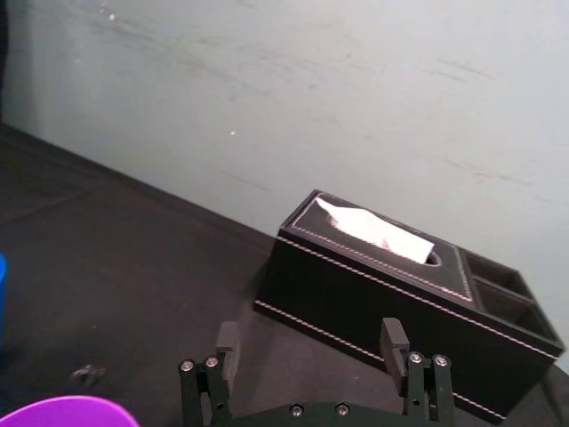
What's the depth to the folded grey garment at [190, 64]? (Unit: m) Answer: No folded grey garment in this image
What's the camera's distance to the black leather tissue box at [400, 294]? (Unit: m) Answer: 0.285
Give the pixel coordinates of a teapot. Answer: Not found
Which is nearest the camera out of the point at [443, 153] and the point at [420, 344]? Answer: point at [420, 344]
